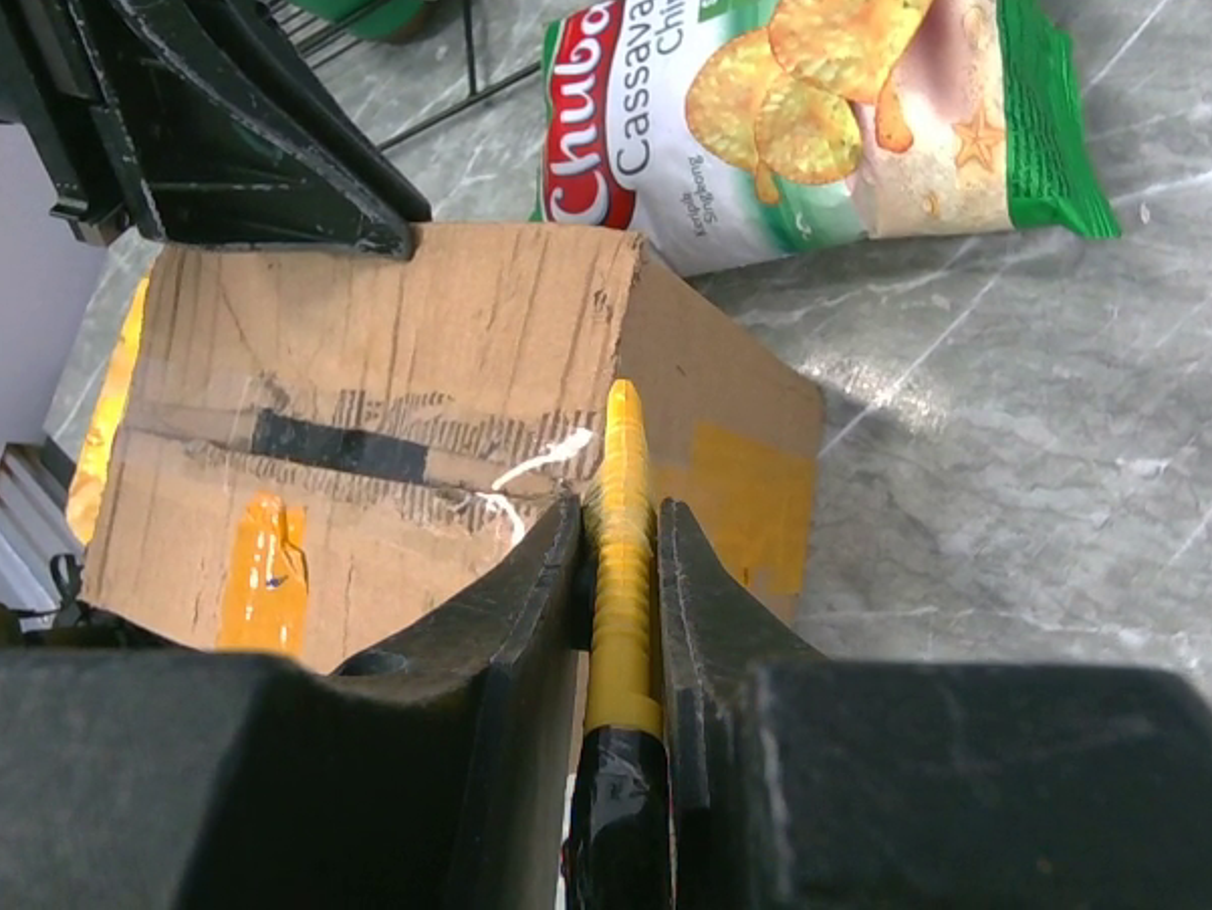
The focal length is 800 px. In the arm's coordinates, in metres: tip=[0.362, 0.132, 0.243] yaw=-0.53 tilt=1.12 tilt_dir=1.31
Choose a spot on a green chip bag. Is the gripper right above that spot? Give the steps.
Green chip bag: pixel (787, 97)
Going straight down, the gripper lands at: (896, 545)
Error right in the image ≈ -0.015 m
Error up in the image ≈ 0.171 m
Image right, in the arm's axes = (cos(yaw), sin(yaw)) = (cos(-0.53), sin(-0.53)) = (0.863, -0.506)
Image up, in the arm's axes = (-sin(yaw), cos(yaw)) = (0.506, 0.863)
Move = error right × image right + error up × image up = -0.015 × (0.863, -0.506) + 0.171 × (0.506, 0.863) = (0.074, 0.155) m
New position = tip + move = (0.362, 0.132) + (0.074, 0.155) = (0.436, 0.287) m
Length of the move = √(0.074² + 0.155²) = 0.172 m
Lined up (within 0.02 m)? 0.172 ≥ 0.02, so no
